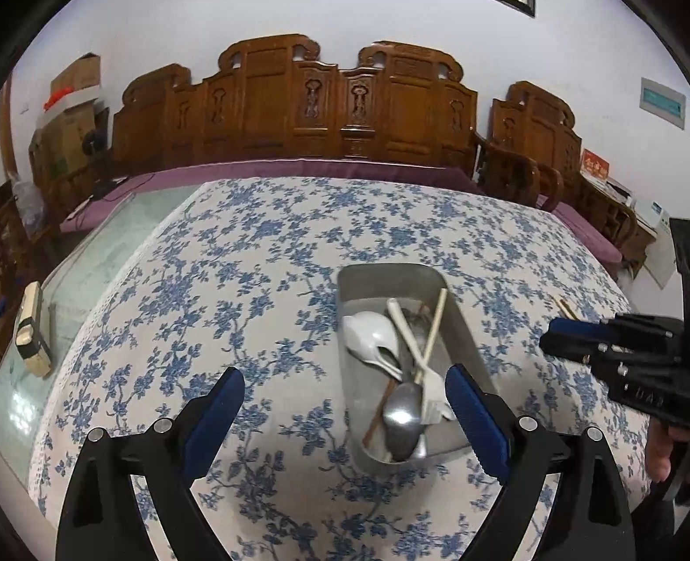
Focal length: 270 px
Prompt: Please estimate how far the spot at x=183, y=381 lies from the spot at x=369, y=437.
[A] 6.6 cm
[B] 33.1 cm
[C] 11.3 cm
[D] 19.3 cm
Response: D

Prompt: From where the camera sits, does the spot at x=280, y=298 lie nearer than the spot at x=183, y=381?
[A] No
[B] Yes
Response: A

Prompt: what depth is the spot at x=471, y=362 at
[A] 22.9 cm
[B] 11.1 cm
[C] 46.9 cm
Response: A

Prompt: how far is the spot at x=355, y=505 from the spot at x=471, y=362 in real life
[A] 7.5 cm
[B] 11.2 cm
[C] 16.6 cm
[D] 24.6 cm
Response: C

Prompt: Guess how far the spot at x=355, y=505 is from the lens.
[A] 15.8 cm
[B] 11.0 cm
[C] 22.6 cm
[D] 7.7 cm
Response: A

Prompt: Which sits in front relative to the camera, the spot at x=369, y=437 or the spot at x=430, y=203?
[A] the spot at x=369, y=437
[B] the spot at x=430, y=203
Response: A

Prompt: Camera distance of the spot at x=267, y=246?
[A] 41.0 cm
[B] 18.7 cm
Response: A

